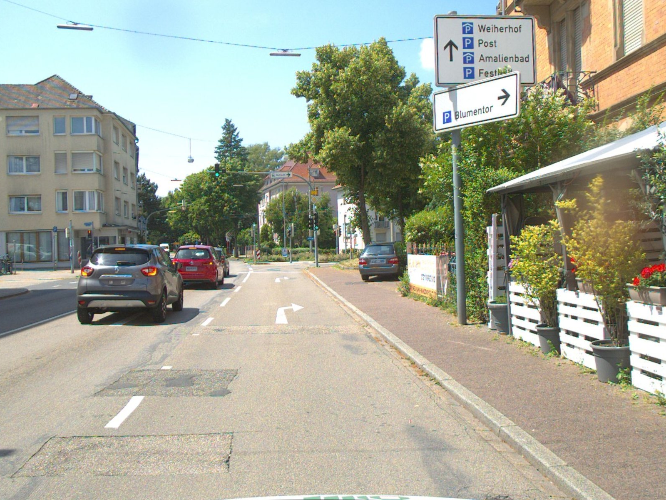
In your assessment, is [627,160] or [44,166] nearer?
[627,160]

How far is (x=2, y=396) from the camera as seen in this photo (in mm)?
7095

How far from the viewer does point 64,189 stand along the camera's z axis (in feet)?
174

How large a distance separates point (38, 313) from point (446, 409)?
44.1ft

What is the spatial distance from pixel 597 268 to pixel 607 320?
26.8 inches

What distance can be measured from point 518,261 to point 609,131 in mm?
4464

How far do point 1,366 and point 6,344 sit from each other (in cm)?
224

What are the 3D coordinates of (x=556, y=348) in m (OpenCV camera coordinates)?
(2.82, 1.18, 8.53)

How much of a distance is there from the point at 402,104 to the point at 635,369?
3140cm

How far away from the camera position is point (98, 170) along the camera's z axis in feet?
179

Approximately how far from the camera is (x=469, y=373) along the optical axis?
7.97 meters

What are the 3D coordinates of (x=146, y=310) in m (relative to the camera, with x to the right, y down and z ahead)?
(-3.85, 1.19, 13.82)

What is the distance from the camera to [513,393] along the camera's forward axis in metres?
6.88

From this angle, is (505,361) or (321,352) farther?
(321,352)

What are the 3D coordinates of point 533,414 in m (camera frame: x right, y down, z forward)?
(1.77, 1.39, 6.00)

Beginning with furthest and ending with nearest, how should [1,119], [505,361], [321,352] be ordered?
[1,119]
[321,352]
[505,361]

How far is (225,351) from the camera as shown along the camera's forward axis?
10.1 metres

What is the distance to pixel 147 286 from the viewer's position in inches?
526

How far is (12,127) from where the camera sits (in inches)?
2076

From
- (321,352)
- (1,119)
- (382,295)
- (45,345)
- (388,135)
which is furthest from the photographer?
(1,119)

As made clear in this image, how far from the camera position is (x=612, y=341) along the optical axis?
7.30 metres

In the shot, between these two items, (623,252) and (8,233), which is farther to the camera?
(8,233)

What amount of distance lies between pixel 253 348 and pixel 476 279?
4347 mm
